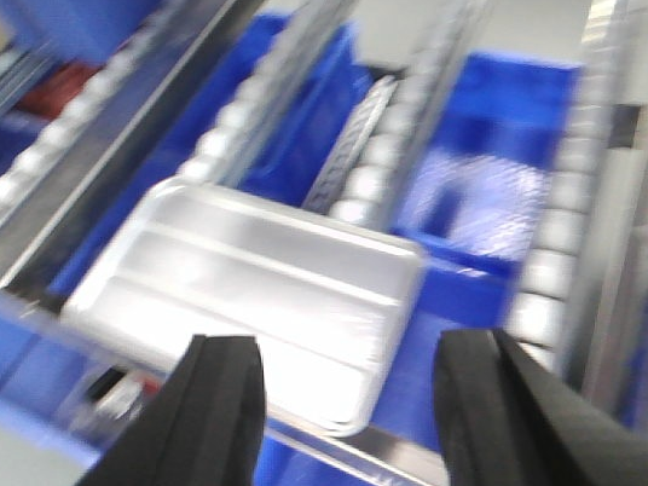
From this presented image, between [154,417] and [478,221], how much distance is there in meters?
0.946

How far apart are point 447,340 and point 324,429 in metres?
0.245

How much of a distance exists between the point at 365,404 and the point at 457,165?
0.784 meters

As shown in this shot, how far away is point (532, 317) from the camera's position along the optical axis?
38.4 centimetres

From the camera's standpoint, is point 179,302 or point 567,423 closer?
point 567,423

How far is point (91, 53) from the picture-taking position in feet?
1.983

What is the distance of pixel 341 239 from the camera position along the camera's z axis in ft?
1.340

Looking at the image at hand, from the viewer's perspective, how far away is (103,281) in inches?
16.66

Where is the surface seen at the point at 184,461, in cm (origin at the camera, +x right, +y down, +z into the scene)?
(-1.9, 3.0, 8.5)

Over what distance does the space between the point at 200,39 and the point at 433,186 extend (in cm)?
57.6

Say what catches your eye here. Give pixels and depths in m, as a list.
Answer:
- tray (256, 283): 0.399 m

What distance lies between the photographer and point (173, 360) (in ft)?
1.212

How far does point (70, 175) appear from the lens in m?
0.502

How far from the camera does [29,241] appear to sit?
0.469 meters

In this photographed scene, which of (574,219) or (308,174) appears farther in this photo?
(308,174)

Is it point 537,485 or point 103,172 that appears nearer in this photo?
point 537,485

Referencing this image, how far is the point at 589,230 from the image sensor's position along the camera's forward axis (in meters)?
0.428

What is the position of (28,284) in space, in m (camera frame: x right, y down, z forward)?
(-0.216, 0.030, 0.451)
